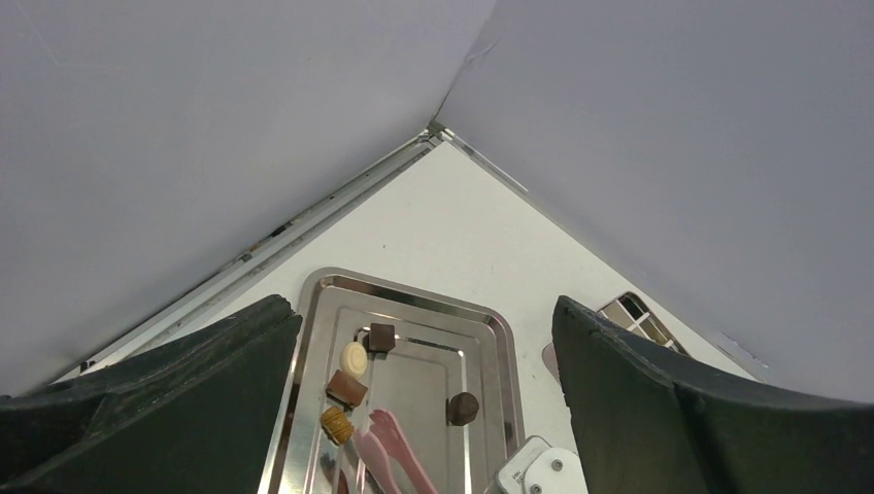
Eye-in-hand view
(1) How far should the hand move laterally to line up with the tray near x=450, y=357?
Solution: Right: 0.9 inches.
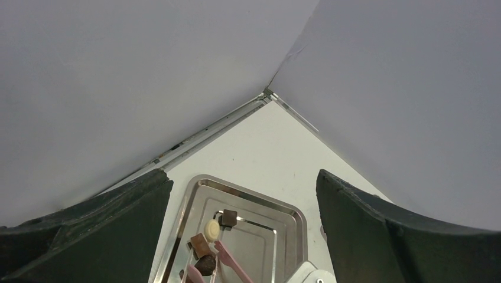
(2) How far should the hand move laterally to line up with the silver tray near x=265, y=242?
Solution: Right: 1.4 inches.
